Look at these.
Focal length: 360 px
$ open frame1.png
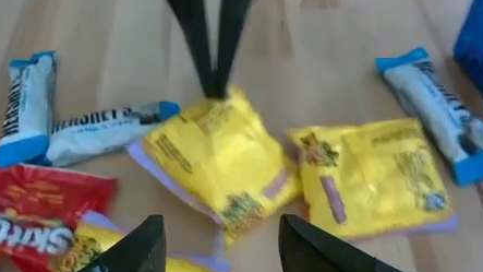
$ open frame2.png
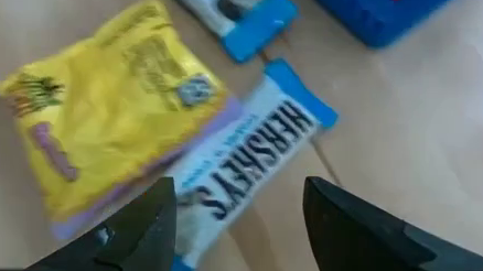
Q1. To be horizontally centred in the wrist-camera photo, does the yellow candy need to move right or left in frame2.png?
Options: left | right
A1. right

